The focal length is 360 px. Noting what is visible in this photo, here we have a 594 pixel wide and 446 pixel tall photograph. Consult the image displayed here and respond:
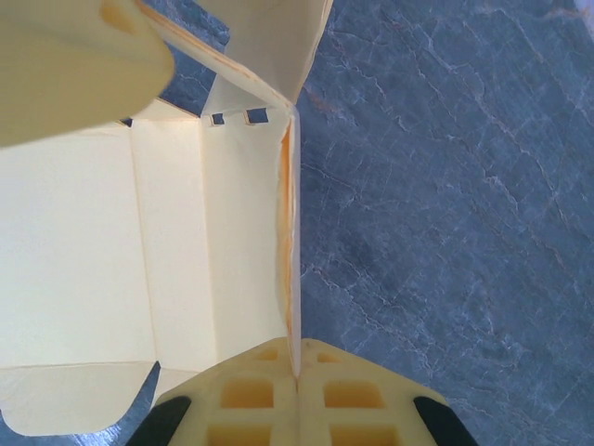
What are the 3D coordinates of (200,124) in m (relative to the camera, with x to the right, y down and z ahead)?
(-0.055, -0.052, 0.199)

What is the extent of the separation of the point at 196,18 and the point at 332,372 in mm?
249

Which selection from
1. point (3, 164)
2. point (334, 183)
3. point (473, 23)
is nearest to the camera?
point (3, 164)

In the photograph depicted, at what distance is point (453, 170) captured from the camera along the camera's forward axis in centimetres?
28.8

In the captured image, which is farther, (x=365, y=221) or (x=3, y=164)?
(x=365, y=221)

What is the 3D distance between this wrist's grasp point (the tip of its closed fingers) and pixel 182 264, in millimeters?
130

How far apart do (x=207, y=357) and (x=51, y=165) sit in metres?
0.14

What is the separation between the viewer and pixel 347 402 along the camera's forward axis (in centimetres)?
7.3

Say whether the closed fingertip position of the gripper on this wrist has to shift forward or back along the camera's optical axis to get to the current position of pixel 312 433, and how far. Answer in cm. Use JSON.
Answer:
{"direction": "back", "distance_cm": 3.8}

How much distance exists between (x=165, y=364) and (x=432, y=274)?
201 millimetres

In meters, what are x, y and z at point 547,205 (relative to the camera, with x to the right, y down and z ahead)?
(0.212, -0.012, 0.309)

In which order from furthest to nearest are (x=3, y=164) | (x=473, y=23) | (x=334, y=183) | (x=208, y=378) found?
(x=473, y=23) > (x=334, y=183) > (x=3, y=164) > (x=208, y=378)

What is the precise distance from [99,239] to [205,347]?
0.09 meters

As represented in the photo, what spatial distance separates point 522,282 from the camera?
0.30m

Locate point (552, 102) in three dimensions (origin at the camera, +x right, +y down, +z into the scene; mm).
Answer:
(217, -101, 309)

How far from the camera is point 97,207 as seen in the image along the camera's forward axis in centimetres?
19.5

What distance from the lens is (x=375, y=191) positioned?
272mm

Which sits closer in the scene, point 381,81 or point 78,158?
point 78,158

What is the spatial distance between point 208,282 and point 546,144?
299 millimetres

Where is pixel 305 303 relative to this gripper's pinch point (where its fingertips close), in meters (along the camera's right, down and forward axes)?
(0.003, 0.025, 0.168)

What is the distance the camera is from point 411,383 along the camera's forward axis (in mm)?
69

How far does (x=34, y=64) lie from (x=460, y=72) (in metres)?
0.31

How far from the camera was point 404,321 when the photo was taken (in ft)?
0.92

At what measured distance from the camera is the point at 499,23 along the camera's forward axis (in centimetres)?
29.6

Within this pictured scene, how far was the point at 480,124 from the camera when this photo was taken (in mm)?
293

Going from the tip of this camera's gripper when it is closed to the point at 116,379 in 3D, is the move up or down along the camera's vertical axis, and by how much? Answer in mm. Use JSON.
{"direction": "down", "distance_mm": 57}

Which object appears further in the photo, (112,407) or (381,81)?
(381,81)
